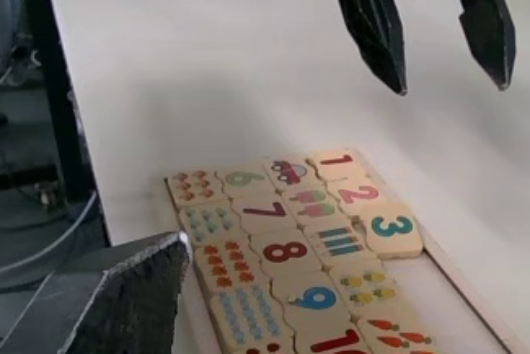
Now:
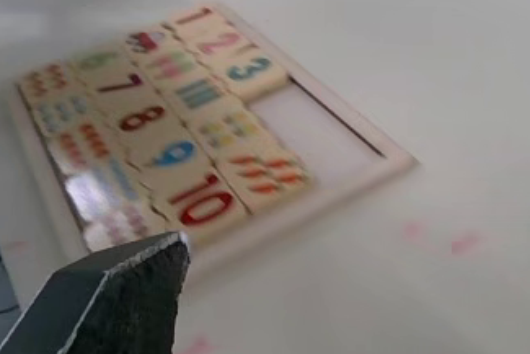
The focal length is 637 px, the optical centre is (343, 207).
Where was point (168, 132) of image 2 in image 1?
[310, 274]
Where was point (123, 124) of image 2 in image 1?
[267, 253]
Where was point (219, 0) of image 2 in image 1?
[359, 150]
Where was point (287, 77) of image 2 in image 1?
[422, 248]
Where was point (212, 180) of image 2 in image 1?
[352, 336]
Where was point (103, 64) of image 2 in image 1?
[249, 184]
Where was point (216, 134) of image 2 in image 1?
[355, 289]
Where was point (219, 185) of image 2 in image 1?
[359, 343]
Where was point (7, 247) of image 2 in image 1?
hidden
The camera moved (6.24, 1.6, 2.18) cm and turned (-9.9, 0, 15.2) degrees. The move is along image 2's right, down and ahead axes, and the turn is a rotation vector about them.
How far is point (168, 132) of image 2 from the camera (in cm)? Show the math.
Same point in image 1: (310, 274)
Lens distortion: small
With the camera's turn undone = (310, 274) rotated by (9.9, 0, -15.2) degrees = (314, 171)
Shift in x = 314 − 168 = 146 px
Pixels from centre = 314 − 343 = -29 px
Depth = (focal length × move right − pixels from centre × move ahead) / shift = (637 × 6.24 − (-29) × 2.18) / 146 = (3974.88 − (-63.22)) / 146 = 4038.1 / 146 = 27.7 cm
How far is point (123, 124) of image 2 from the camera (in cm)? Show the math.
Same point in image 1: (267, 253)
Lens distortion: small
With the camera's turn undone = (267, 253) rotated by (9.9, 0, -15.2) degrees = (267, 162)
Shift in x = 267 − 123 = 144 px
Pixels from centre = 267 − 343 = -76 px
Depth = (focal length × move right − pixels from centre × move ahead) / shift = (637 × 6.24 − (-76) × 2.18) / 144 = (3974.88 − (-165.68)) / 144 = 4140.56 / 144 = 28.8 cm
